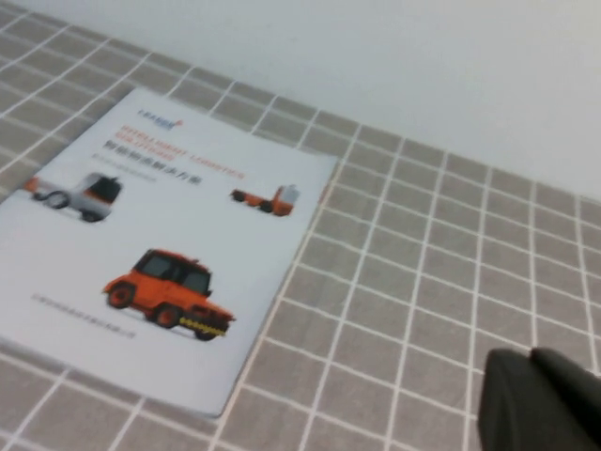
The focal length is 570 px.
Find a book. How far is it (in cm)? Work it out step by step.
Location: (148, 244)
Edge pixels: (19, 188), (277, 292)
Apparent size = sqrt((277 - 19)**2 + (292 - 188)**2) = 278 px
Physical size ~ 21.2 cm
Distance from the camera = focal length * physical size / apparent size = 570 * 21.2 / 278 = 43.5 cm
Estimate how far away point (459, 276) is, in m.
0.480
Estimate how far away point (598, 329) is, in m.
0.473
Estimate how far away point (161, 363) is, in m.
0.357
